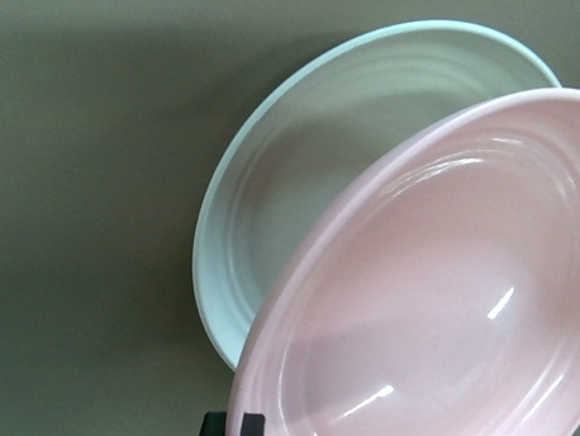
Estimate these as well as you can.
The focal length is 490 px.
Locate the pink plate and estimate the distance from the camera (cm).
x=462, y=328, 19.2 cm

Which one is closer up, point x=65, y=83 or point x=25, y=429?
point x=65, y=83

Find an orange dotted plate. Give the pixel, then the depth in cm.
Not visible.

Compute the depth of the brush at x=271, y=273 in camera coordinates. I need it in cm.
No brush visible.

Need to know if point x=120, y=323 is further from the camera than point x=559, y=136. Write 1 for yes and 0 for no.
1

